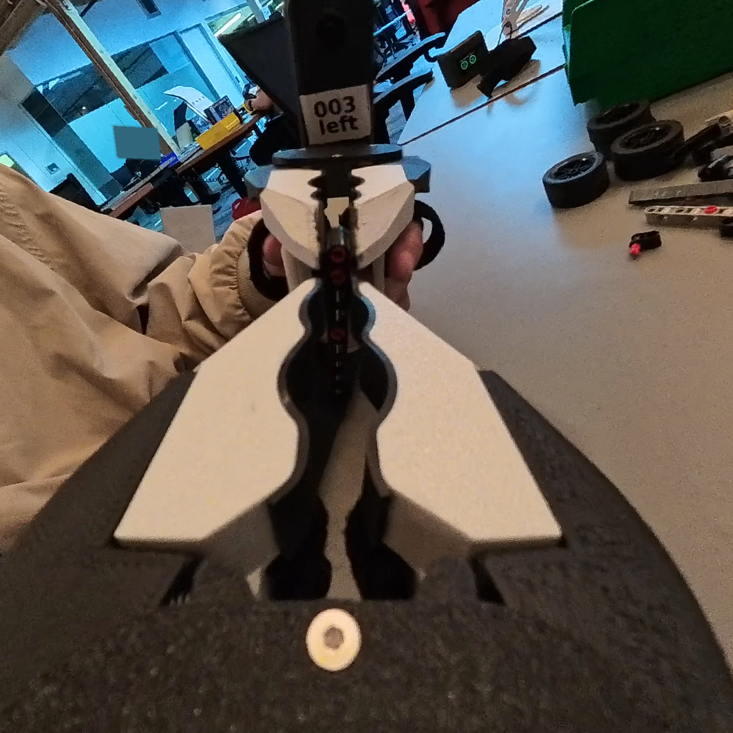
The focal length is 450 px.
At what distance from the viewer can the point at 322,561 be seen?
23.5 cm

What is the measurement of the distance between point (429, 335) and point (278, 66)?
1273 millimetres

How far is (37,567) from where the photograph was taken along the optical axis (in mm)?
60

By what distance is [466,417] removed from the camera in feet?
0.28

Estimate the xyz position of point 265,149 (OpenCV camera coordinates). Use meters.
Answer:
(-0.791, -1.691, 3.239)

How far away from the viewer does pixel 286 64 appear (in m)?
1.11

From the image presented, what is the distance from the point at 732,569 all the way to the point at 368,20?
0.896 ft

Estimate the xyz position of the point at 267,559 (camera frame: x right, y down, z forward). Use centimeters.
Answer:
(-1.7, 3.1, 7.7)

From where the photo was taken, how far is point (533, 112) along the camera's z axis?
0.52 meters

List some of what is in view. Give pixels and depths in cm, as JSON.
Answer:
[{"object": "green bin", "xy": [731, 1], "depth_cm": 32.6}]

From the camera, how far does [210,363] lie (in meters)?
0.10

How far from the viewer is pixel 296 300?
0.388 ft

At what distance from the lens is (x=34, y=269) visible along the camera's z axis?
0.982 feet

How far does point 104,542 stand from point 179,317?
1.174 feet

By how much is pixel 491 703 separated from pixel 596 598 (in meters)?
0.02
